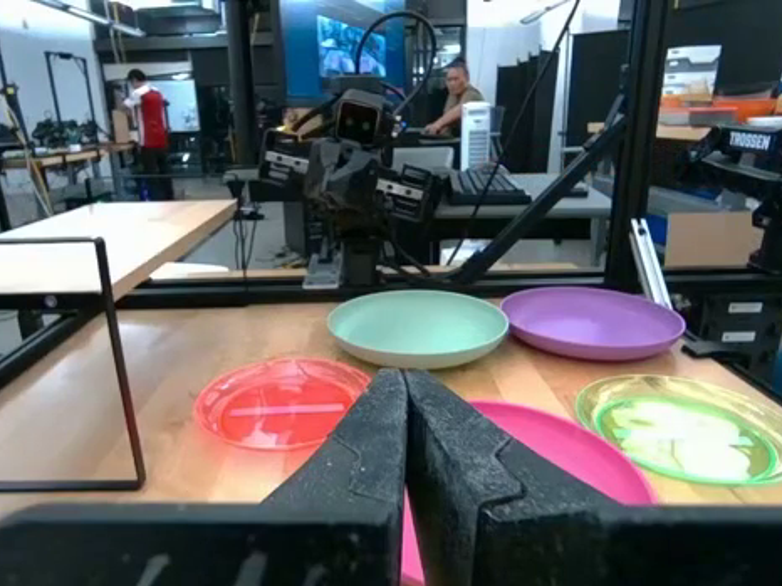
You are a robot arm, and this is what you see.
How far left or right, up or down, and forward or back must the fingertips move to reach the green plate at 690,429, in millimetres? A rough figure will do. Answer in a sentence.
Move the gripper 258mm right, 182mm down and 276mm forward.
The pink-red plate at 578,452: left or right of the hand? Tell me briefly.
Right, no doubt.
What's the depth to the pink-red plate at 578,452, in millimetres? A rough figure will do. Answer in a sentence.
It's about 381mm away.
